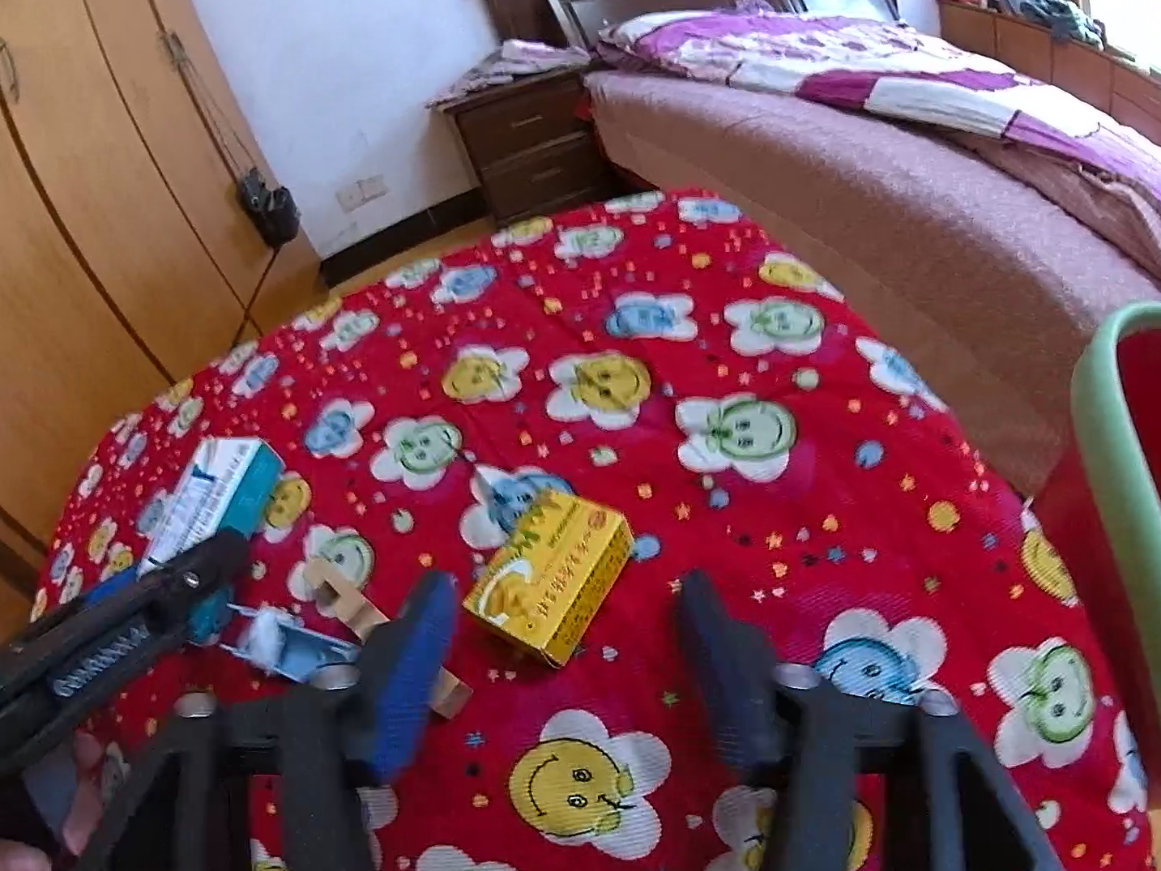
the small box seen at (548,581) range from camera ... 11.9 centimetres
the small box seen at (548,581) overall length ... 4.0 centimetres
the small box seen at (548,581) grasp width ... 2.9 centimetres
the flowered red cloth seen at (642,354) camera depth ... 18.8 centimetres
